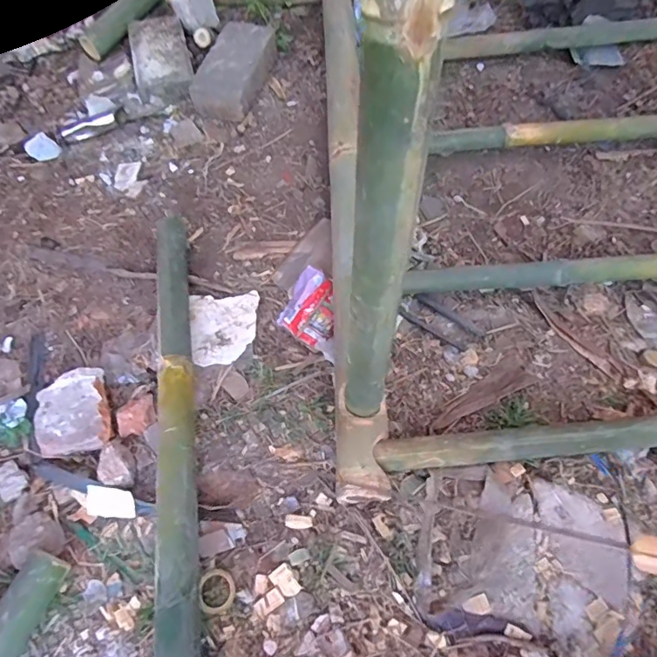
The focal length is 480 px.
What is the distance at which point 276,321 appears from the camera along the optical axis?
2.218 ft

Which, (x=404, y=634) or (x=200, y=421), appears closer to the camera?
(x=404, y=634)

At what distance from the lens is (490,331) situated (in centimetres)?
67.4

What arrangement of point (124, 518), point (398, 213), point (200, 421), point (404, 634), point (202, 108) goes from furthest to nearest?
1. point (202, 108)
2. point (200, 421)
3. point (124, 518)
4. point (404, 634)
5. point (398, 213)

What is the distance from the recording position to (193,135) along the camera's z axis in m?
0.879

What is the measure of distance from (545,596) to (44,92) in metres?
1.155

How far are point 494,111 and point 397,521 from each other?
28.67 inches

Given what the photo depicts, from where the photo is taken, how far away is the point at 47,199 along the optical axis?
812 mm

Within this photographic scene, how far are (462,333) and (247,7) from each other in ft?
2.808

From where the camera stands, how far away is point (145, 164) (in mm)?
853

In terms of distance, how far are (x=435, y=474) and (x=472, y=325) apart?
8.81 inches

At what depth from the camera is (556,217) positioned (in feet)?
2.562

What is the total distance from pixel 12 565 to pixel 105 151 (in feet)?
2.215

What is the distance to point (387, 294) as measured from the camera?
0.370 m

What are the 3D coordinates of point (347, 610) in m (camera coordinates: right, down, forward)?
(0.020, 0.300, 0.516)

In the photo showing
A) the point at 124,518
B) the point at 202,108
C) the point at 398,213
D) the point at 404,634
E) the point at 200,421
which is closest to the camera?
the point at 398,213

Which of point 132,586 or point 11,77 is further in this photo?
point 11,77

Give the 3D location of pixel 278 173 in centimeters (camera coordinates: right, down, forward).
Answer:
(-8.5, -26.2, 82.1)

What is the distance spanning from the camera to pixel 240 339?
2.171 ft

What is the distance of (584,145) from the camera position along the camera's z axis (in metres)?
0.848

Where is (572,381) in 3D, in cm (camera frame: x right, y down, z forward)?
(31.8, 6.9, 63.1)

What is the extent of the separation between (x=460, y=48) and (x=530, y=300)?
21.45 inches

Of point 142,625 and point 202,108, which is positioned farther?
point 202,108
